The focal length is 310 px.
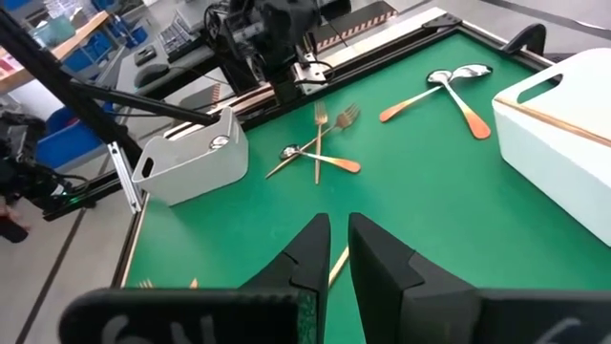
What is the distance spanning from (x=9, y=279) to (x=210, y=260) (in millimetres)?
2678

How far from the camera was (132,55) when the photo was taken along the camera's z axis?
1.321 metres

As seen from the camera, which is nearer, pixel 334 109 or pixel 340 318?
pixel 340 318

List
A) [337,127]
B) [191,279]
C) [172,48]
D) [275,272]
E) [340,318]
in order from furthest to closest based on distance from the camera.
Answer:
[172,48] > [337,127] > [191,279] > [340,318] > [275,272]

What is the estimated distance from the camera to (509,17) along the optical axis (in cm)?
225.6

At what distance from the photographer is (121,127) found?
0.633m

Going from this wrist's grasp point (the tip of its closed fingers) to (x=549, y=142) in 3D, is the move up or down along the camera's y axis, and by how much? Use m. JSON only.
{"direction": "up", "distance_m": 0.047}

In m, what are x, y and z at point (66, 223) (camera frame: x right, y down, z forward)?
(-1.928, 0.395, 2.425)

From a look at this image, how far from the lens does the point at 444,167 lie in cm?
41.7

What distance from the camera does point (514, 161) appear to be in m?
0.368

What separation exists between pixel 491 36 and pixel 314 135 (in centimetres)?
36.9

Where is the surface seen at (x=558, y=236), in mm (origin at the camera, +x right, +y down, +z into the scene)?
(248, 63, 308)

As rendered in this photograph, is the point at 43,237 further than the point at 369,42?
Yes

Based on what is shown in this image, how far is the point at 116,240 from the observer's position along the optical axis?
201.8 centimetres

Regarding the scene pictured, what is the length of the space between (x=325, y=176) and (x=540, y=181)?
27.6cm

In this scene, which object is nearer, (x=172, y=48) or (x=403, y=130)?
(x=403, y=130)

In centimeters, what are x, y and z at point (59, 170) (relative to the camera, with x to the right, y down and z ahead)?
(-178.4, -1.8, 218.4)

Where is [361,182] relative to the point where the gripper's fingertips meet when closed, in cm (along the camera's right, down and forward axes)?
(6.4, -0.5, 34.4)

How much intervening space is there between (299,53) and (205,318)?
0.638 metres

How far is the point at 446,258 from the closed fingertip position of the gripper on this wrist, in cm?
27.3

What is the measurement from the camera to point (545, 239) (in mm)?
310

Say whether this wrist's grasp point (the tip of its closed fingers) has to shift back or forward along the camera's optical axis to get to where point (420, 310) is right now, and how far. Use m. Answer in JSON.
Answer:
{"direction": "back", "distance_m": 0.057}

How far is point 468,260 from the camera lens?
1.064 ft

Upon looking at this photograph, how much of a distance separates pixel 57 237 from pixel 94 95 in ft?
7.888

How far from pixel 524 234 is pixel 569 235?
37mm

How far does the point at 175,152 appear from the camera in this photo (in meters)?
0.654

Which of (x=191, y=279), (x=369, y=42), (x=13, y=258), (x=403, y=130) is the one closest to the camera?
(x=191, y=279)
